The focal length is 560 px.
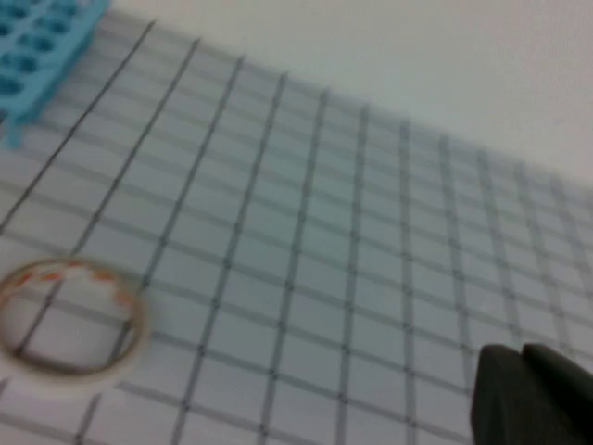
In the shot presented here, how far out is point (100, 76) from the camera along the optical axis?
1.714 feet

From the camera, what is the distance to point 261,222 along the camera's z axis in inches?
18.70

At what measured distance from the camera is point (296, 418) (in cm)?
36.7

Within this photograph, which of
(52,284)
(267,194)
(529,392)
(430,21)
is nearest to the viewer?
(529,392)

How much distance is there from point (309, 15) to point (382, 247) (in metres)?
0.27

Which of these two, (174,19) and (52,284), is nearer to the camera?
(52,284)

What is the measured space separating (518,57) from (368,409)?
41.7cm

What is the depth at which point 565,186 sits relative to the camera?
28.16 inches

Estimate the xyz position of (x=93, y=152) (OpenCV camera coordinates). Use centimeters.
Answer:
(-15.8, -6.2, 45.6)

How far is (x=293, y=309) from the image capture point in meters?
0.42

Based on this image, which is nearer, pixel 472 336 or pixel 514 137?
pixel 472 336

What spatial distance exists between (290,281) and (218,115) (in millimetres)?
201

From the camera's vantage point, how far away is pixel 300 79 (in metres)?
0.65

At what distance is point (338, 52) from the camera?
622 millimetres

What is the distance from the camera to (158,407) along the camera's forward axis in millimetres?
337

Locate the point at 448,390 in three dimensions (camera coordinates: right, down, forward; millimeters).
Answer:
(122, 124, 432)

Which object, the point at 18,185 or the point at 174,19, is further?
the point at 174,19

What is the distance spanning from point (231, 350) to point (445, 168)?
374mm

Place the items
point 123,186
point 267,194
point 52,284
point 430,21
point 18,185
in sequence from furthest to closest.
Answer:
1. point 430,21
2. point 267,194
3. point 123,186
4. point 18,185
5. point 52,284

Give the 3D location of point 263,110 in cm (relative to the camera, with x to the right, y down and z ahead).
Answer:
(-2.7, -12.4, 58.7)

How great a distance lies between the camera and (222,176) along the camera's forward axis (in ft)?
1.62

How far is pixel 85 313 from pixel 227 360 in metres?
0.10

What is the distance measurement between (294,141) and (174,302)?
0.802 feet
